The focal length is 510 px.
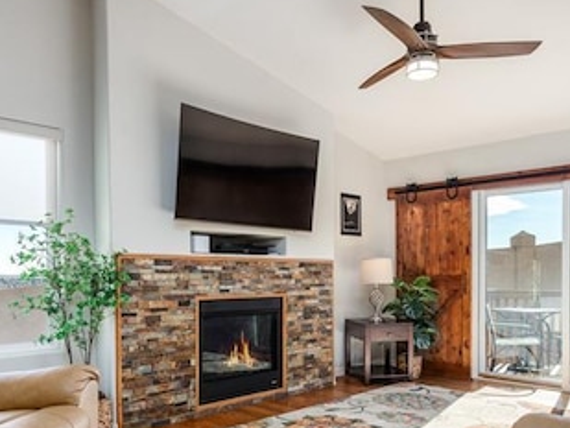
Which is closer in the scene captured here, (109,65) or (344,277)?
(109,65)

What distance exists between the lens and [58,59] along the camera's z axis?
3.99 m

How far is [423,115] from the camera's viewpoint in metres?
4.99

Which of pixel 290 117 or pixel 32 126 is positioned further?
pixel 290 117

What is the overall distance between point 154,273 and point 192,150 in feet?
3.24

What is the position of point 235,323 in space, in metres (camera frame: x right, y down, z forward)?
(-0.42, 0.95, 4.32)

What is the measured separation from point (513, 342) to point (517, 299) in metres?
0.43

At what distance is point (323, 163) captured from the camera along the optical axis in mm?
5202

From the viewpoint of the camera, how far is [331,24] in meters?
3.99

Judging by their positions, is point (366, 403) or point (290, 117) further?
point (290, 117)

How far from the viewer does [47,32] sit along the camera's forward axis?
395 cm

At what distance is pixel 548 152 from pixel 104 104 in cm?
391

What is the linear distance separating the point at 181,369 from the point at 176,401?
0.24 meters

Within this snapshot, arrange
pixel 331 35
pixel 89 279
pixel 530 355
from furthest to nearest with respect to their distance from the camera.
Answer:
pixel 530 355
pixel 331 35
pixel 89 279

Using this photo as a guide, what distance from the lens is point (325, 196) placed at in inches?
203

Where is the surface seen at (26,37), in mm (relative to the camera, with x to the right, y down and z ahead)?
(-1770, -1181, 3845)

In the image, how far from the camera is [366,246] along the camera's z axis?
5.89m

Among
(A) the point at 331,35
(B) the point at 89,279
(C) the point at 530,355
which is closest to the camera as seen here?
(B) the point at 89,279

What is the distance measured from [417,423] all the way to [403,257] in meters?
2.60

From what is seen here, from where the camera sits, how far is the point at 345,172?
5.72 metres

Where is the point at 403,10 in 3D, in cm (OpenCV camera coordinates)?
(82, -136, 369)

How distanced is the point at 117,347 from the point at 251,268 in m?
1.31

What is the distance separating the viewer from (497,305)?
16.9 ft
